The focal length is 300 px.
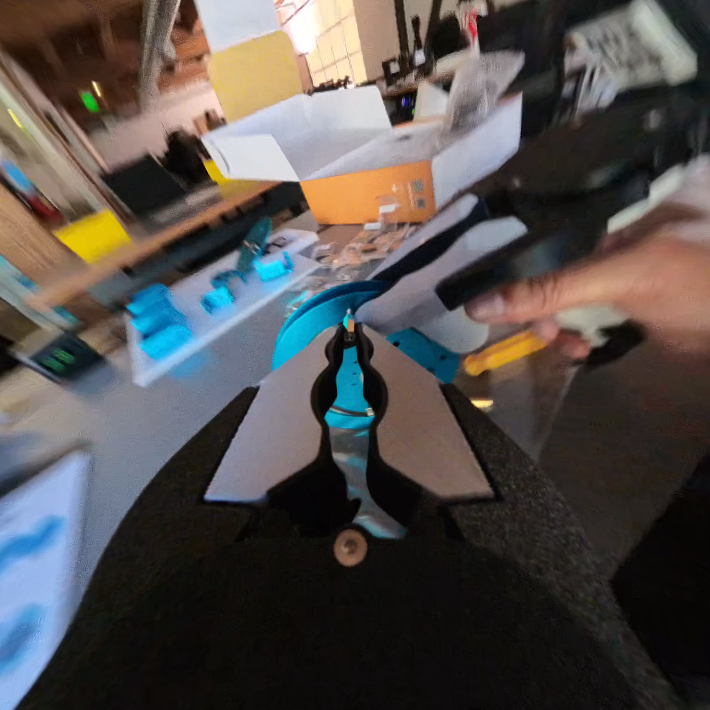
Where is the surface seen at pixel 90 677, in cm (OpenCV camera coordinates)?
(-3.4, 4.2, 3.9)

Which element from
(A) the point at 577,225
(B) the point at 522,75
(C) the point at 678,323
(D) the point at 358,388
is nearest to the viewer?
(A) the point at 577,225

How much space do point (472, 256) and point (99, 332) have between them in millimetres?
709

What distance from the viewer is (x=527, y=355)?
0.234 m

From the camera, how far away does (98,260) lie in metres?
1.096

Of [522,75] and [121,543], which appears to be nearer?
[121,543]

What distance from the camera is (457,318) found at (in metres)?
0.150

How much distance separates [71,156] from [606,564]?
23.571 feet

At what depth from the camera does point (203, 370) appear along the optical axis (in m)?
0.369

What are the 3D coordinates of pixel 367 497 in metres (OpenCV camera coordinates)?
(0.008, 0.094, 0.197)

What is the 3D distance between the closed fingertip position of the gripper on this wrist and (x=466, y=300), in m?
0.055

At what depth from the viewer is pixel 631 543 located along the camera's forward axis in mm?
141

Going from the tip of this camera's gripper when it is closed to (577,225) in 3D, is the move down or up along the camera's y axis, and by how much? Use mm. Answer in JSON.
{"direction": "up", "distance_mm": 29}

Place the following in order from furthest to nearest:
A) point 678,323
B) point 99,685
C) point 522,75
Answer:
point 522,75 > point 678,323 > point 99,685

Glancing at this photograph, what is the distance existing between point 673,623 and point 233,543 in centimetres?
18.1

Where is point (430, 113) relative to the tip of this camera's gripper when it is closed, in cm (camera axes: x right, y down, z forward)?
(66.2, -209.7, 245.4)

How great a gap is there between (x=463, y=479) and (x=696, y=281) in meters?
0.118

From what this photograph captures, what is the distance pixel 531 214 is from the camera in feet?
0.381

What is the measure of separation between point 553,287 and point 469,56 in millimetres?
3078

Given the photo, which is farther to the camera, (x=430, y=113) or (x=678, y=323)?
(x=430, y=113)

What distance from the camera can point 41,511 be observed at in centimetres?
28.7

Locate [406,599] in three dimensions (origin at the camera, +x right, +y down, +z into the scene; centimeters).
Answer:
(0.8, 3.7, 4.5)

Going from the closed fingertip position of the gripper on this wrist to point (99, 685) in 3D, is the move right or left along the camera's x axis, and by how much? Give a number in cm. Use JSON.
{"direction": "left", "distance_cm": 3.3}

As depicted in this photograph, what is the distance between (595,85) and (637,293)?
2652 millimetres

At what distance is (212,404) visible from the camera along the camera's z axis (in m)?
0.317

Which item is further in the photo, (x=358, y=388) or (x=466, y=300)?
(x=358, y=388)

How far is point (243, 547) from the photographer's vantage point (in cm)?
5.2
